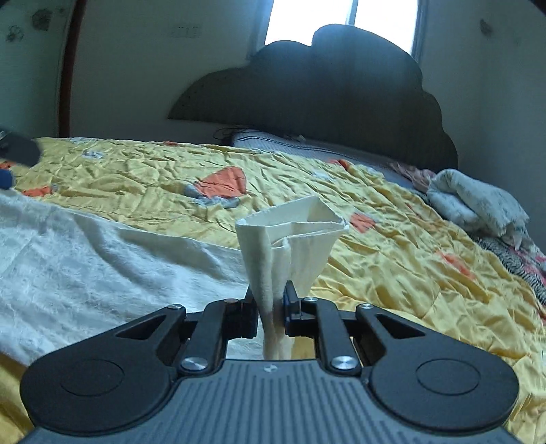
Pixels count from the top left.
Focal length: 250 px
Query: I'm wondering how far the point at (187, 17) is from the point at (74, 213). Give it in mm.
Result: 1407 mm
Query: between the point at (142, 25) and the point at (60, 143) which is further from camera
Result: The point at (142, 25)
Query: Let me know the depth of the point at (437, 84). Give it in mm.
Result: 1357 mm
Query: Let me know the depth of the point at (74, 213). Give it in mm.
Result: 256 mm
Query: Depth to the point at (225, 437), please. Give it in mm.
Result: 35 mm
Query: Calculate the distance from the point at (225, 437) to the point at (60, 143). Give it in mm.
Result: 843 mm
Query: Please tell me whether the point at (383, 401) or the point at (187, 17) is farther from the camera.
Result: The point at (187, 17)
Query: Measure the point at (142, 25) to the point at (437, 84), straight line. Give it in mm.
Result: 2012 mm
